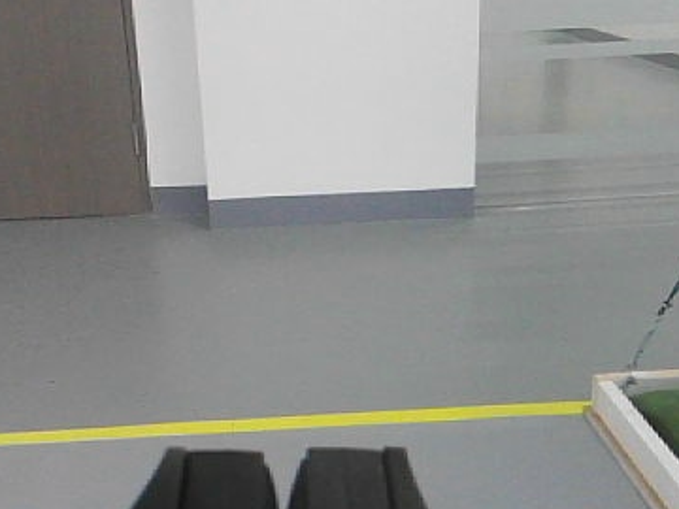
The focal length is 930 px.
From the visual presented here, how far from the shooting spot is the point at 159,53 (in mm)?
3372

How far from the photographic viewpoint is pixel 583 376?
2193 millimetres

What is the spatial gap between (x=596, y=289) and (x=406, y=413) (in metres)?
0.928

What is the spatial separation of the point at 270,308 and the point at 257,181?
2.672ft

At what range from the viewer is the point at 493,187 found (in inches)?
138.26

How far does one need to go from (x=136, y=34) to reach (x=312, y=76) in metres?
0.673

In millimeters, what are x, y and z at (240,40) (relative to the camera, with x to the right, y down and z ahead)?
(-335, -723, 3156)

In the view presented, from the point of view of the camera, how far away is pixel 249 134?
326.2 centimetres

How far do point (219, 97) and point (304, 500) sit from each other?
3.183 m

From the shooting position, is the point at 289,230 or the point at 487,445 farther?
the point at 289,230

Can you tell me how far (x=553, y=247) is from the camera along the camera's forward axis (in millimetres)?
3039

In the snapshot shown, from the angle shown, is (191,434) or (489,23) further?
(489,23)

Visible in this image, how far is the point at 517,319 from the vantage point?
250.6 cm

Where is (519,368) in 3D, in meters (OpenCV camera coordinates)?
(0.424, 0.270, 2.231)

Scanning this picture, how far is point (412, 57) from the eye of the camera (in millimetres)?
3224

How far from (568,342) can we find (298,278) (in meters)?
0.860

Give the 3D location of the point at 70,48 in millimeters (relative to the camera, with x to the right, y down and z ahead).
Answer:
(-967, -744, 3340)

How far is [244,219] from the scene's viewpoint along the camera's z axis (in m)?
3.358

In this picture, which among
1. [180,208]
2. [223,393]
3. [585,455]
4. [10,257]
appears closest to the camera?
[585,455]

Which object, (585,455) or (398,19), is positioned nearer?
(585,455)

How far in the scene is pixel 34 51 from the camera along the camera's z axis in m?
3.335

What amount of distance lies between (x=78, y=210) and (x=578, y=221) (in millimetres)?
1843

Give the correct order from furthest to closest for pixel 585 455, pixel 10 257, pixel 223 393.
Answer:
pixel 10 257 > pixel 223 393 > pixel 585 455
